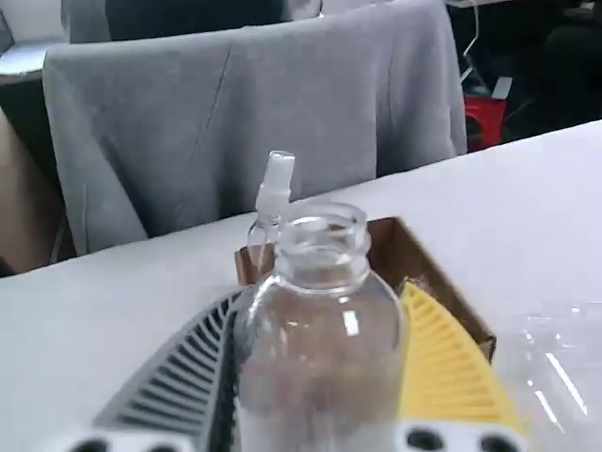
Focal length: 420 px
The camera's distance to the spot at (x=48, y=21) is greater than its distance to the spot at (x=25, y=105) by 49.2 centimetres.
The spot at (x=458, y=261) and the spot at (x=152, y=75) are 36.0 centimetres apart.
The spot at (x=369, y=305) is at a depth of 10.0 centimetres.
